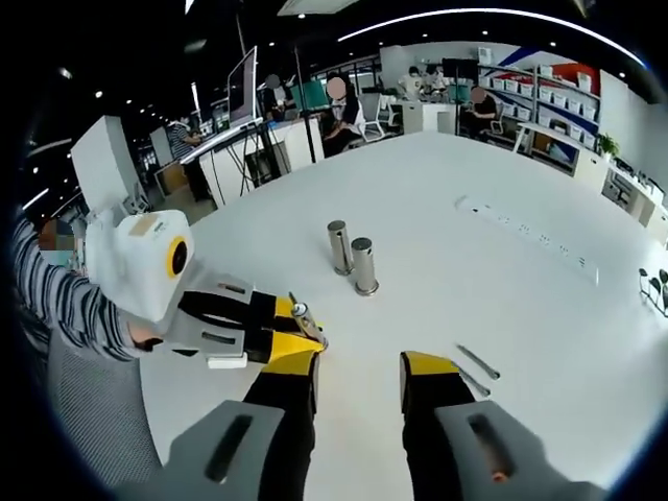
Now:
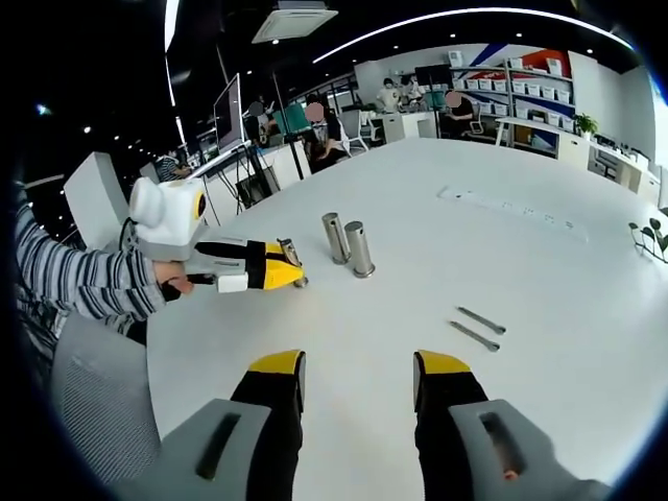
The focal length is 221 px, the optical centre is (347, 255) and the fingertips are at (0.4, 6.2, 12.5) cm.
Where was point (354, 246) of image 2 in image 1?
[359, 263]
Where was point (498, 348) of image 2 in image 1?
[489, 393]
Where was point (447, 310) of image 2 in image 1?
[446, 345]
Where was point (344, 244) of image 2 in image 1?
[349, 255]
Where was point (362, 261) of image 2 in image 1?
[366, 278]
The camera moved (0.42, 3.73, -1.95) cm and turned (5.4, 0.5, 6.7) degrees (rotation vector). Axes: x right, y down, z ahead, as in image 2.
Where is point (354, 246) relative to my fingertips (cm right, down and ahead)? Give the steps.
Match in image 1: (359, 263)
Lens distortion: small
Without the rotation = (359, 263) rotated by (-5.4, -0.5, -6.7) degrees = (359, 283)
Disparity in y = 283 - 246 = 37 px
Pixels from centre = 283 - 255 = 28 px
Depth = (focal length × move down - pixels from centre × move ahead) / disparity = (221 × 3.73 - 28 × (-1.95)) / 37 = (824.33 - (-54.6)) / 37 = 878.93 / 37 = 23.8 cm
Right of the camera = (x - centre x) × depth / focal length = (354 - 347) × 23.8 / 221 = 0.8 cm
Down from the camera = (y - centre y) × depth / focal length = (246 - 255) × 23.8 / 221 = -1.0 cm
From the fingertips = (right, down, depth) - fingertips = (0.8, -1.0, 23.8) - (0.4, 6.2, 12.5) = (0.4, -7.2, 11.3) cm
Between the fingers? no
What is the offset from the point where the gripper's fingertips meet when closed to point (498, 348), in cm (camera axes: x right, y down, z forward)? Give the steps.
Match in image 1: (489, 393)
Lens distortion: too large to triangulate
Estimated depth ≈ 14.4 cm
Right of the camera ≈ 12.8 cm
Down from the camera ≈ 7.9 cm
From the fingertips = (right, down, depth) - fingertips = (12.8, 7.9, 14.4) - (0.4, 6.2, 12.5) = (12.4, 1.7, 1.9) cm
Between the fingers? no
